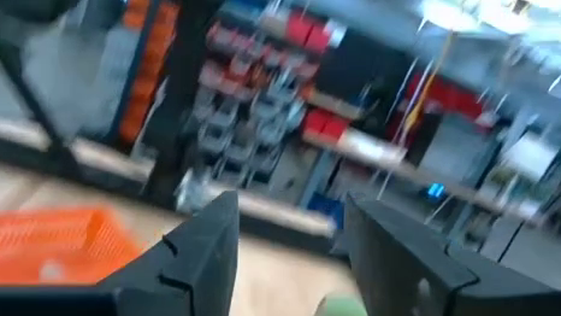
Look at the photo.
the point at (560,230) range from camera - 488 cm
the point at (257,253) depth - 65 cm
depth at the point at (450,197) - 296 cm
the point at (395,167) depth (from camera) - 245 cm
